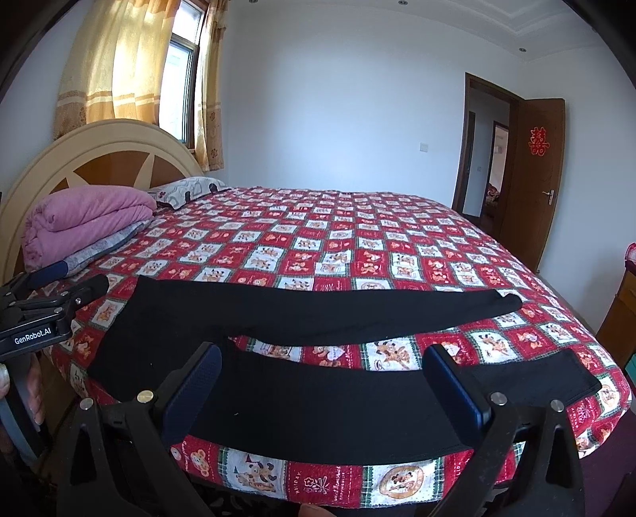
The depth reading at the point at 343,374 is 31 centimeters.
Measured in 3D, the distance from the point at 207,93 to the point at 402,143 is 190 centimeters.
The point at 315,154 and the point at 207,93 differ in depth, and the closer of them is the point at 207,93.
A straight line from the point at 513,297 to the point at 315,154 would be 230 centimeters long.
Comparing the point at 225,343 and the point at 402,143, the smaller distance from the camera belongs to the point at 225,343.
